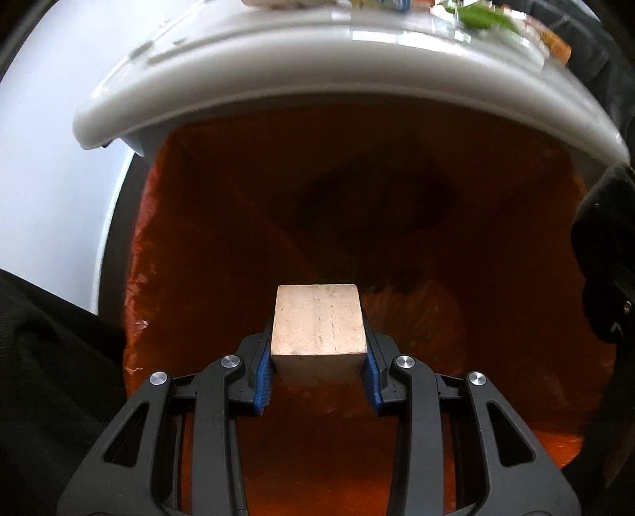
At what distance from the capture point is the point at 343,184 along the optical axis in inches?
7.60

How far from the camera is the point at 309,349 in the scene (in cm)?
8.3

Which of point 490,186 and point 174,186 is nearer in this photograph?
point 174,186

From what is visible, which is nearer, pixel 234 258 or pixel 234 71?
pixel 234 71

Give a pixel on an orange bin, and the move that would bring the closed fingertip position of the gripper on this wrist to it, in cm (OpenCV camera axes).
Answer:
(206, 222), offset (-8.4, -6.2, 3.6)

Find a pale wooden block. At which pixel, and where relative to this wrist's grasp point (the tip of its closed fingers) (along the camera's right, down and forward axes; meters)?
(318, 324), offset (0.000, -0.010, -0.040)

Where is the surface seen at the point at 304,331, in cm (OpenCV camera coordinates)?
(-0.6, 2.7, 8.9)

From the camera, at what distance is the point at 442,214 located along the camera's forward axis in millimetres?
233

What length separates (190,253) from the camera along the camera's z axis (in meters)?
0.15

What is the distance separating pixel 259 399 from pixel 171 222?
0.392 feet

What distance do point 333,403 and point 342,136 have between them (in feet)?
1.09

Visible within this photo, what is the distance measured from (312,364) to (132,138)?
0.660 ft

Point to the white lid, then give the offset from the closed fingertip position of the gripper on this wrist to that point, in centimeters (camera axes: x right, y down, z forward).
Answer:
[277, 76], offset (-1.9, -12.1, -4.0)

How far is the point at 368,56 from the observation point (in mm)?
83

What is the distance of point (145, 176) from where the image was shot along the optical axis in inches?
18.11

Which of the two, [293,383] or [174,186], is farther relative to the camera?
[174,186]

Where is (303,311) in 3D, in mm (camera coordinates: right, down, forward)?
(-6, 21, 95)

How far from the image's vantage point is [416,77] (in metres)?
0.09

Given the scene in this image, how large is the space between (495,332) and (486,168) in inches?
8.89

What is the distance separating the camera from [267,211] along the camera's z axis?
0.22m
